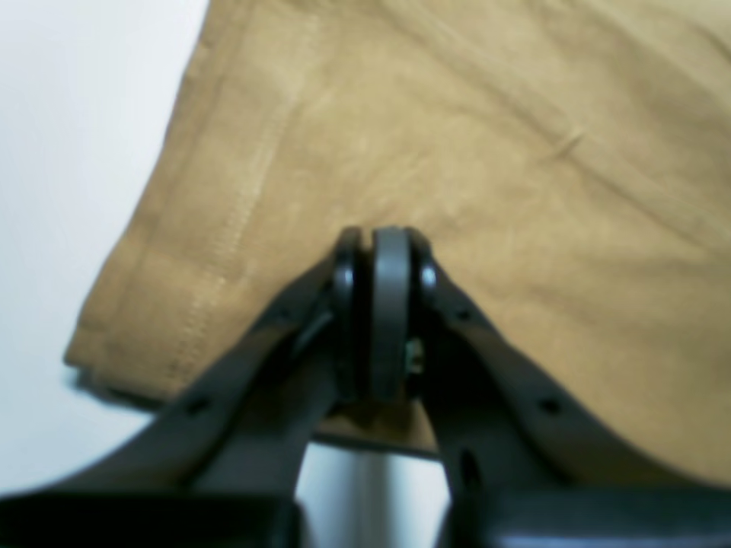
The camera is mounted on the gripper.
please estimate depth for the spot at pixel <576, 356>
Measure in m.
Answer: 0.157 m
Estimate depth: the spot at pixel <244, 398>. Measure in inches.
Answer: 2.6 in
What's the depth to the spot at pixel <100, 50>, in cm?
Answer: 12.4 cm
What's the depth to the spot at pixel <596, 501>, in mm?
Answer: 40 mm
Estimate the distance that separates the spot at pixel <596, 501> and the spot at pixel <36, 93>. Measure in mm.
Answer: 160 mm
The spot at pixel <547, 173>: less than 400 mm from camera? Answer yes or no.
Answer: Yes
